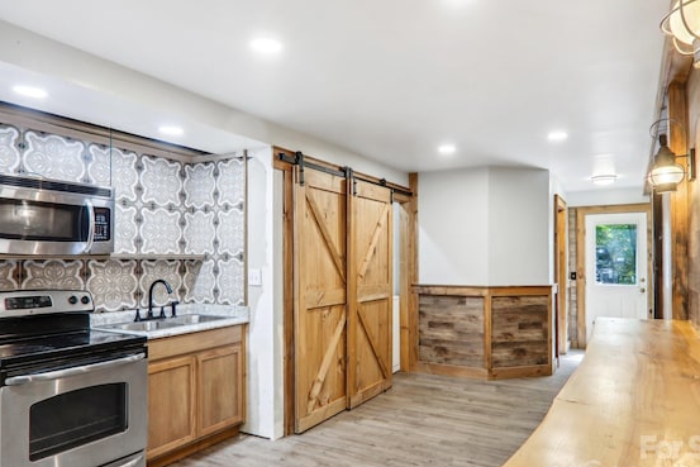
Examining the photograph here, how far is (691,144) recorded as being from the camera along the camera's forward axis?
2377 millimetres

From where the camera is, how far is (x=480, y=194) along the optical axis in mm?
5533

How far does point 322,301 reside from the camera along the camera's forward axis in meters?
4.12

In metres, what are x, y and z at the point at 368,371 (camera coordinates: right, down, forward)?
(0.19, 1.39, 4.77)

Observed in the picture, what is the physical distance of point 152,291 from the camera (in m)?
3.77

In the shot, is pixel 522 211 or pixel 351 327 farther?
pixel 522 211

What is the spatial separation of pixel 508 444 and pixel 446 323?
221 cm

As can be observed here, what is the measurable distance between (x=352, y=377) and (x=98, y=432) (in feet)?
7.49

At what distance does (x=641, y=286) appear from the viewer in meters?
6.90

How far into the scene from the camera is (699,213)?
2.12 metres

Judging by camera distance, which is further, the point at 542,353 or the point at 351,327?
the point at 542,353

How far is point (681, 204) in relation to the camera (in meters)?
2.50

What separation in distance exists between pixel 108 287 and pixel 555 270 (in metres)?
5.04

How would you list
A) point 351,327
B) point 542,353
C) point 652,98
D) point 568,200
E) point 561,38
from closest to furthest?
point 561,38, point 652,98, point 351,327, point 542,353, point 568,200

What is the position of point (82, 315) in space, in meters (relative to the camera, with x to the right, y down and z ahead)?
(-1.77, 0.55, 3.22)

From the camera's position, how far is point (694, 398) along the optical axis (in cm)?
115

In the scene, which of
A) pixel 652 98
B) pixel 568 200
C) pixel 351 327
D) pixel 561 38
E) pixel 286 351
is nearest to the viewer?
pixel 561 38

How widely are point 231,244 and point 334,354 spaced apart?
136 centimetres

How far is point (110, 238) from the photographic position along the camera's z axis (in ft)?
10.5

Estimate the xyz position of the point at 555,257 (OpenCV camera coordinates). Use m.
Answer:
(2.62, 0.31, 6.01)

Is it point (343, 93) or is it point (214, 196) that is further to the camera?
point (214, 196)

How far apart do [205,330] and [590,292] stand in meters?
6.10

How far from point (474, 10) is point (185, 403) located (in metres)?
2.96
